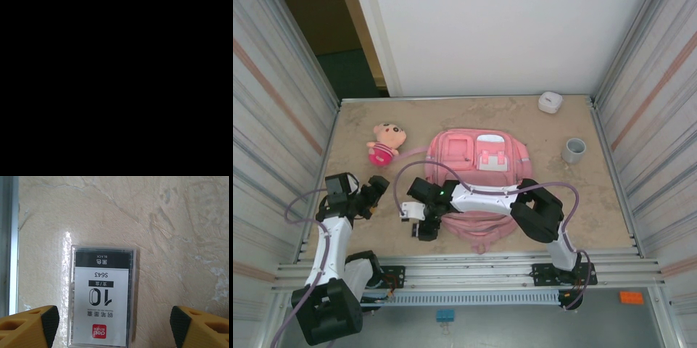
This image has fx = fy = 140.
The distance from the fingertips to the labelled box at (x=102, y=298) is 1.1 inches.
